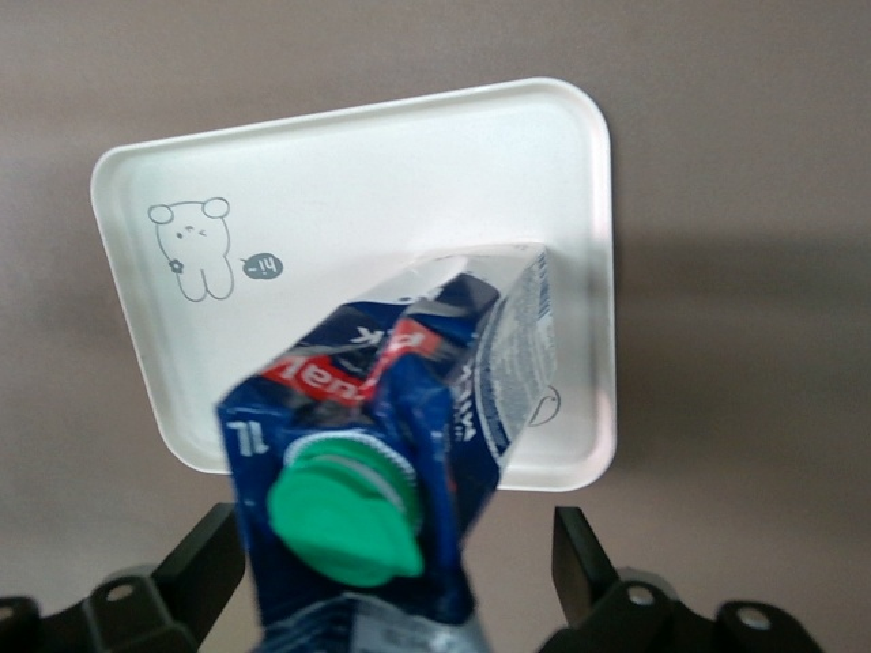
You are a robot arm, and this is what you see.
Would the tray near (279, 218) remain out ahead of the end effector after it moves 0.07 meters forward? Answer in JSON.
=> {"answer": true}
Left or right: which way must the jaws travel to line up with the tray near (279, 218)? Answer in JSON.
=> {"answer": "left"}
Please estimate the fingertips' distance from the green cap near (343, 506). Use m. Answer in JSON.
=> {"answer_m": 0.064}
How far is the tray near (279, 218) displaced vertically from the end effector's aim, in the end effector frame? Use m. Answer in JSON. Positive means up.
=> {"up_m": 0.107}
